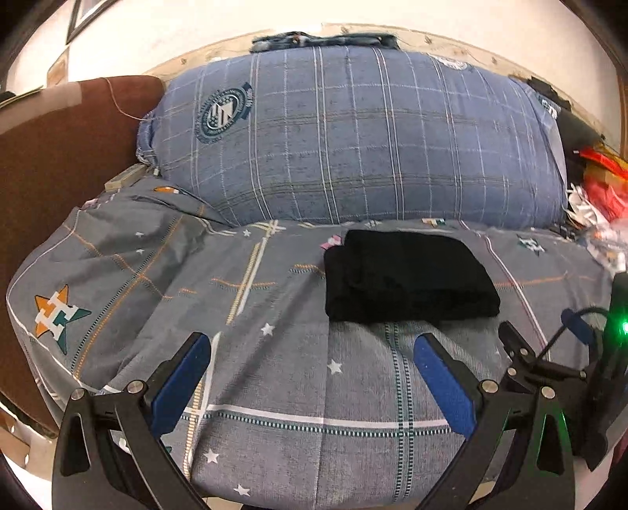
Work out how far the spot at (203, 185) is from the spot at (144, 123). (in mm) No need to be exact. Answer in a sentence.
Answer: The actual distance between the spot at (203, 185) and the spot at (144, 123) is close to 364 mm.
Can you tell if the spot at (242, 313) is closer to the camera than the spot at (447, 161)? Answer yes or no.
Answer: Yes
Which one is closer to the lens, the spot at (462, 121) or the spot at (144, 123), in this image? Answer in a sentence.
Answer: Of the spot at (462, 121) and the spot at (144, 123), the shallower in depth is the spot at (462, 121).
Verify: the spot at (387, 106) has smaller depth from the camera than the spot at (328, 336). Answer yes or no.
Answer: No
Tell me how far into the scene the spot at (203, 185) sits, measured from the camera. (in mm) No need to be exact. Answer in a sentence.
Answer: The spot at (203, 185) has a depth from the camera of 520 mm.
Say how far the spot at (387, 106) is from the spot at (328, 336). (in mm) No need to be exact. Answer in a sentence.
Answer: In the real scene, the spot at (387, 106) and the spot at (328, 336) are separated by 496 mm, point to point.
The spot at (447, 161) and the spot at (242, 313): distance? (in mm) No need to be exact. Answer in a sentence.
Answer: As the crow flies, the spot at (447, 161) to the spot at (242, 313) is 530 mm.
